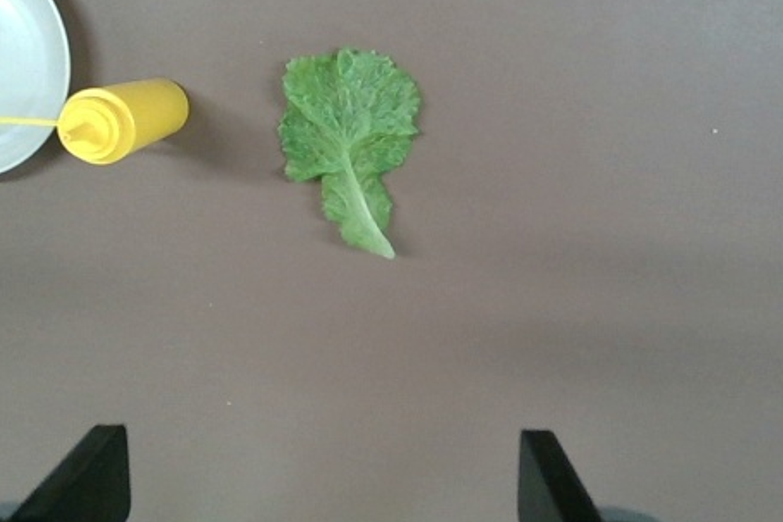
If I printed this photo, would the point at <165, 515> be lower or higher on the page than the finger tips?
Lower
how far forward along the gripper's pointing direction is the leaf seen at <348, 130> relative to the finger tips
Roughly 38 centimetres
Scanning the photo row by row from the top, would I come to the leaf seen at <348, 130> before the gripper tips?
Yes
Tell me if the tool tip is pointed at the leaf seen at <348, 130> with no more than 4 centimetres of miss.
No
